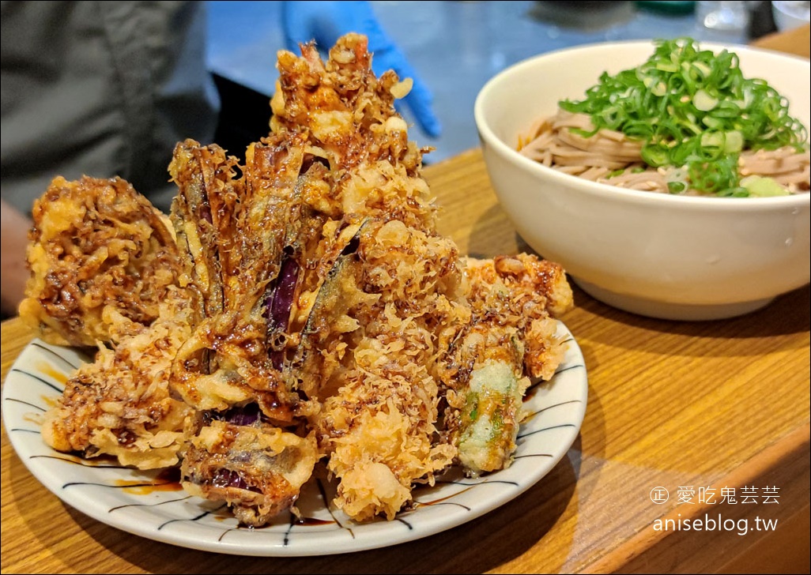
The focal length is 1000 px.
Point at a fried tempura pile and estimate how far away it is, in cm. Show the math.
Location: (296, 313)
Opposite edges: (20, 310), (560, 313)
Span in the image = sqrt((560 - 20)**2 + (313 - 310)**2) = 540 px
Physical span ~ 20.0 cm
Depth = focal length * physical span / span in the image = 1000 * 20.0 / 540 = 37.0 cm
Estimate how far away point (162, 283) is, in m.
0.42
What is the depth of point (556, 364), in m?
0.39
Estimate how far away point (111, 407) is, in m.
0.36
